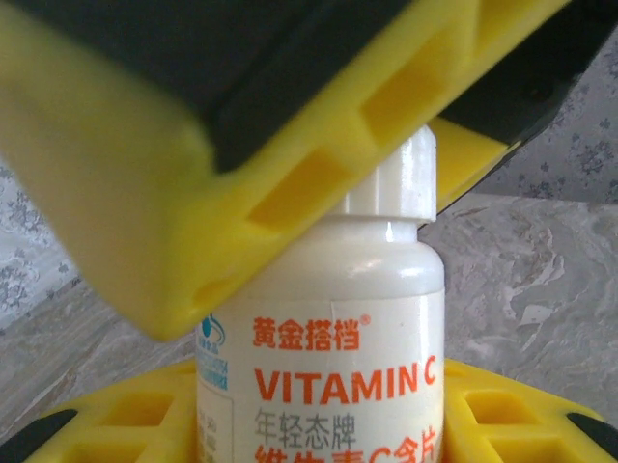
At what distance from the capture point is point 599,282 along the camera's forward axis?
368mm

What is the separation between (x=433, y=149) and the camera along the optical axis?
6.5 cm

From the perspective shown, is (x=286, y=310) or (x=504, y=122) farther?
(x=504, y=122)

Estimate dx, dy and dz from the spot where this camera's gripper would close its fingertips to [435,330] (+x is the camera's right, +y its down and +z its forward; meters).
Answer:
(0.018, -0.019, -0.033)

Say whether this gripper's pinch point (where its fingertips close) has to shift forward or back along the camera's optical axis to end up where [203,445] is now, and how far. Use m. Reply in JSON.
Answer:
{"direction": "back", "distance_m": 0.036}

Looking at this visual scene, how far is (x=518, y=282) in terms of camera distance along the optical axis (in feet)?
1.250

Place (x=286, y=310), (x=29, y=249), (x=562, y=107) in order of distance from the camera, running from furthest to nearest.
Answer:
(x=562, y=107), (x=29, y=249), (x=286, y=310)

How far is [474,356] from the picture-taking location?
0.314m

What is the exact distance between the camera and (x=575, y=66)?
8.1cm

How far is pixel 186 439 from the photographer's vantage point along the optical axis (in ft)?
0.201

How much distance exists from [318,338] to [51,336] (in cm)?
44.8

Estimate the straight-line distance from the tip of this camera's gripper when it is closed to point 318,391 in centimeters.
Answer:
4.4

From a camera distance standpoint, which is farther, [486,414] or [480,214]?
[480,214]

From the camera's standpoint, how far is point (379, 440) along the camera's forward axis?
5.2cm

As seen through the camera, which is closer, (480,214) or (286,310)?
(286,310)

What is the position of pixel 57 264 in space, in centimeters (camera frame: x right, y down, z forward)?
(-31.8, 4.1, 46.5)

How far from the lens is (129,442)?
0.189 feet

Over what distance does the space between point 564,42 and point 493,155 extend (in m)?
0.026

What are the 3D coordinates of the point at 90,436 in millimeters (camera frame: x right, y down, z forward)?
(-35, 32, 58)

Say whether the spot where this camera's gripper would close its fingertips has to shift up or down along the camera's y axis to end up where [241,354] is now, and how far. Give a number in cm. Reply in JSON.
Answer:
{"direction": "up", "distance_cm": 1.8}

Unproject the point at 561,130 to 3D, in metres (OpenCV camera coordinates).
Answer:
(0.344, -0.141, 0.521)

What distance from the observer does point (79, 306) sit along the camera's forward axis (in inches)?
16.86

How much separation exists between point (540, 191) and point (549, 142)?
7.7 cm

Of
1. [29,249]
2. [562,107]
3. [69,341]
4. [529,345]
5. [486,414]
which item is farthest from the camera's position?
[562,107]

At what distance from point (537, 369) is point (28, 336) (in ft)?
1.603

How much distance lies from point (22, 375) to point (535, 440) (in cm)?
43.8
